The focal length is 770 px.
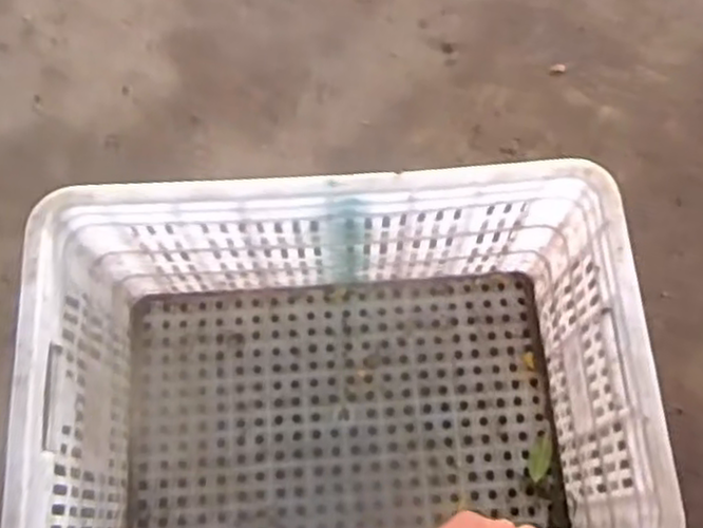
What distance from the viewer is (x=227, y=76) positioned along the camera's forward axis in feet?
3.413

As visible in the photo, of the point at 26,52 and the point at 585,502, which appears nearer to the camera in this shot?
the point at 585,502

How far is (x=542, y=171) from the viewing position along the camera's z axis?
0.704 meters

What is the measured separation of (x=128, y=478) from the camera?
33.54 inches

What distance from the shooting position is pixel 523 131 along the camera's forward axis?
102.0cm

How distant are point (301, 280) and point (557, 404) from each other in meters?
0.329

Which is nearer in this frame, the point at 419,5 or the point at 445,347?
the point at 445,347

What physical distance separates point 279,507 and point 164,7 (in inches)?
27.16

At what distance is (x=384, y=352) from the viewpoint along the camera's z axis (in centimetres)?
90.9

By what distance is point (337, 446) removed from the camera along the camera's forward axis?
2.864ft

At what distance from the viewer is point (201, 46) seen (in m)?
1.056

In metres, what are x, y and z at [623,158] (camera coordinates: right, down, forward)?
(0.364, -0.140, 1.006)

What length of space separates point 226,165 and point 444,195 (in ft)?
1.294

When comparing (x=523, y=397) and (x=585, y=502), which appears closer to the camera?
(x=585, y=502)

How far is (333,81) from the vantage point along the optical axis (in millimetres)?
1035

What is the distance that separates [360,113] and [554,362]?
0.411 m

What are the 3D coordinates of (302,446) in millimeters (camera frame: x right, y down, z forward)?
(-55, 206, 874)

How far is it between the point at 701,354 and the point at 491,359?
259mm

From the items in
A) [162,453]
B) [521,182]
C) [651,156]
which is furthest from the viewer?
[651,156]

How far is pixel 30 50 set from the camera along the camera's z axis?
1.040m

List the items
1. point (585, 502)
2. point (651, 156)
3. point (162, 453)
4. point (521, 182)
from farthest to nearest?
1. point (651, 156)
2. point (162, 453)
3. point (585, 502)
4. point (521, 182)

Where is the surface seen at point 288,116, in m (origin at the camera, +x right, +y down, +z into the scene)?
(-0.083, -0.196, 1.022)

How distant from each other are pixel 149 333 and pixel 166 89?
337 mm
